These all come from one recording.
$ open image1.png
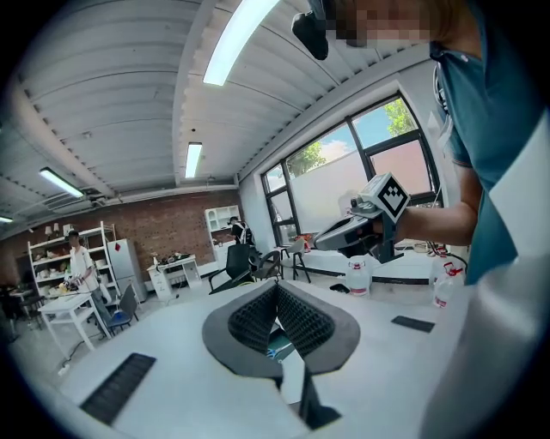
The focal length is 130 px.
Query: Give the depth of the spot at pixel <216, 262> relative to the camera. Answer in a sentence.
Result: The depth of the spot at pixel <216, 262> is 4.01 m.
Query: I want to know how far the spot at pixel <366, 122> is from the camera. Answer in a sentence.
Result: Relative to the camera, the spot at pixel <366, 122> sits at a depth of 1.70 m.
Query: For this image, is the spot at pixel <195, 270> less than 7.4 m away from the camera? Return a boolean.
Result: true
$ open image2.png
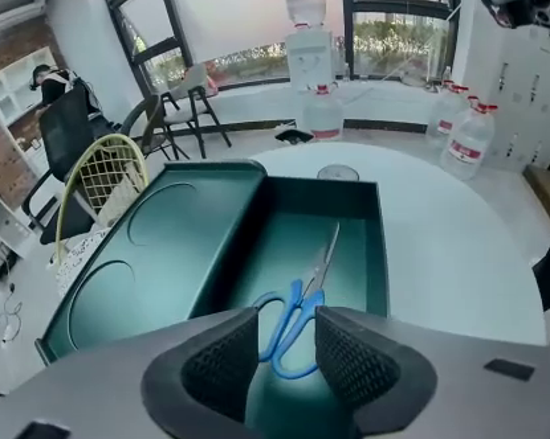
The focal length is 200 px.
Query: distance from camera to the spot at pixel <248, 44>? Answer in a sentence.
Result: From the lens, the spot at pixel <248, 44> is about 1.80 m away.
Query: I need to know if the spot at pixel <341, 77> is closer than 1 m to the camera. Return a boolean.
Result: false
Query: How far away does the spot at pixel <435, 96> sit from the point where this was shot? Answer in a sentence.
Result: Along the camera's viewing axis, the spot at pixel <435, 96> is 1.26 m out.
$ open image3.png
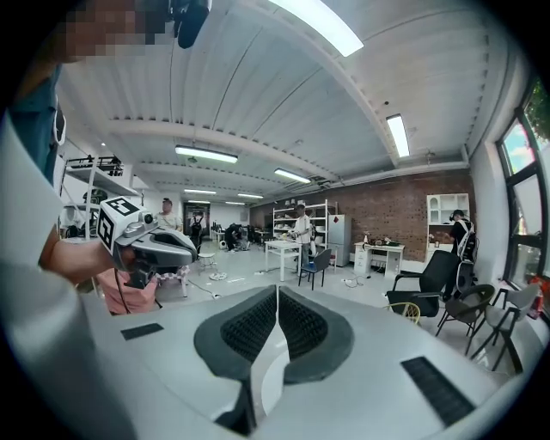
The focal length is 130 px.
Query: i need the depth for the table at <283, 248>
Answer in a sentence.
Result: In camera coordinates, the table at <283, 248> has a depth of 2.93 m.
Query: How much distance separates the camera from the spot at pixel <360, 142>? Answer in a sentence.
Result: In camera coordinates, the spot at pixel <360, 142> has a depth of 2.34 m.
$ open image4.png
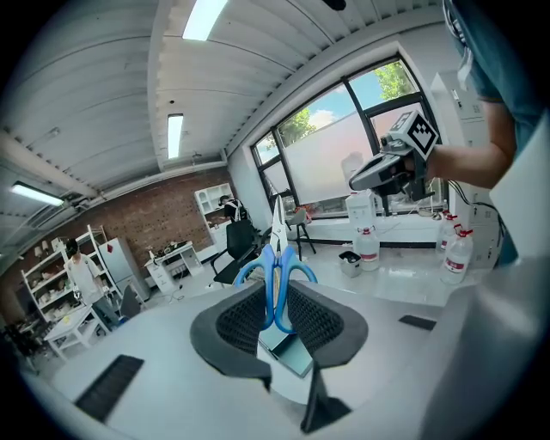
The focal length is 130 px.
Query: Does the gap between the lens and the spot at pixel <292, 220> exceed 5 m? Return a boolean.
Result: false
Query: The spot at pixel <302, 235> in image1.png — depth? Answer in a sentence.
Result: From the lens, the spot at pixel <302, 235> in image1.png is about 3.35 m away.
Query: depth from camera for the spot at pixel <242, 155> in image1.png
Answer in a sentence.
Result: Along the camera's viewing axis, the spot at pixel <242, 155> in image1.png is 3.22 m out.
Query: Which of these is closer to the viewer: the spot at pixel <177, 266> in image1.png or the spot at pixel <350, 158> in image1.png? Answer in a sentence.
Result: Of the spot at pixel <177, 266> in image1.png and the spot at pixel <350, 158> in image1.png, the one in front from the camera's view is the spot at pixel <350, 158> in image1.png.
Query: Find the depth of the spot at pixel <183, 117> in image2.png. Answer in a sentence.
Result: The spot at pixel <183, 117> in image2.png is at a depth of 1.57 m.
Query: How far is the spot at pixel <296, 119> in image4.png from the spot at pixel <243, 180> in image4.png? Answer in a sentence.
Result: From the spot at pixel <296, 119> in image4.png to the spot at pixel <243, 180> in image4.png it is 2.34 m.
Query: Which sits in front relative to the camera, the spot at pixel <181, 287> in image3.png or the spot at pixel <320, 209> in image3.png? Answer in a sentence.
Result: From the camera's viewpoint, the closer of the spot at pixel <181, 287> in image3.png and the spot at pixel <320, 209> in image3.png is the spot at pixel <181, 287> in image3.png.
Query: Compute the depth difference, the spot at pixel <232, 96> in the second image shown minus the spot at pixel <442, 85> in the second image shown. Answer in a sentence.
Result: The extra depth of the spot at pixel <232, 96> in the second image shown over the spot at pixel <442, 85> in the second image shown is 0.77 m.
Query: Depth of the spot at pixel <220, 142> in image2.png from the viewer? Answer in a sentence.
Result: By my estimate, the spot at pixel <220, 142> in image2.png is 2.14 m from the camera.
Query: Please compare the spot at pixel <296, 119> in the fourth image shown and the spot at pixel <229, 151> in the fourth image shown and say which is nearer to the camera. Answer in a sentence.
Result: For the spot at pixel <296, 119> in the fourth image shown versus the spot at pixel <229, 151> in the fourth image shown, closer to the camera is the spot at pixel <296, 119> in the fourth image shown.
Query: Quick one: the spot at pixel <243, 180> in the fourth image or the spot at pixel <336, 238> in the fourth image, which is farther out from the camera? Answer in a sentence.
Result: Given the spot at pixel <336, 238> in the fourth image and the spot at pixel <243, 180> in the fourth image, the farther one from the lens is the spot at pixel <243, 180> in the fourth image.
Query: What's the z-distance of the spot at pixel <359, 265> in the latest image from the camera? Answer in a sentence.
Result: The z-distance from the camera to the spot at pixel <359, 265> in the latest image is 1.41 m.
